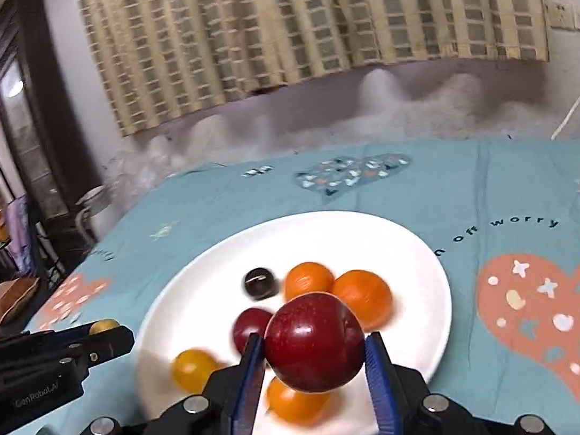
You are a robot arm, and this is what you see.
Is the dark plum near (x=259, y=282) sitting left or right of the white plate near (x=406, y=252) in the photo?
Options: left | right
left
Which way in the image, up or down, should the robot move the white plate near (x=406, y=252) to put it at the red plum near (x=314, y=343)?
Options: down | up
down
Where is the white plate near (x=406, y=252) relative to the red plum near (x=314, y=343) in the image, left or right?
Options: left | right
right
If the robot picked up the dark plum near (x=259, y=282) and carried it to the red plum near (x=314, y=343), would that object end up farther from the camera or closer to it than where it started?
Options: closer | farther
closer
in terms of distance from the camera, is the red plum near (x=314, y=343) farther or closer than the white plate near (x=406, y=252)?
Options: farther | closer
closer
Does the width of the red plum near (x=314, y=343) exceed 2 cm?
Options: No | Yes
Yes
